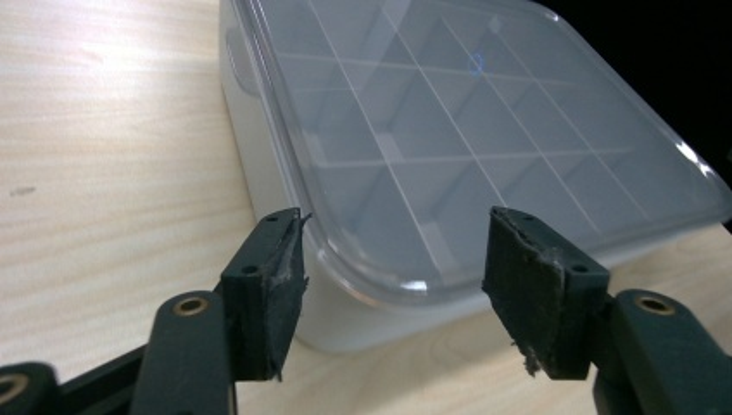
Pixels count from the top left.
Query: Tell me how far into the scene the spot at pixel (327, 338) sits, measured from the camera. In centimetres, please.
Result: 16.9 centimetres
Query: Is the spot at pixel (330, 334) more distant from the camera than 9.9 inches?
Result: nope
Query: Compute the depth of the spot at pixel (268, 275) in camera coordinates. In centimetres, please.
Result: 7.2 centimetres
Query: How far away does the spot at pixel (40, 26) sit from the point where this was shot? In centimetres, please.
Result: 22.7 centimetres
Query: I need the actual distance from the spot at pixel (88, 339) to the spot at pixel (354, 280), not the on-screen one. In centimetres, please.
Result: 11.6 centimetres
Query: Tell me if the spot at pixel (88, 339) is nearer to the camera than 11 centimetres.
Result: nope
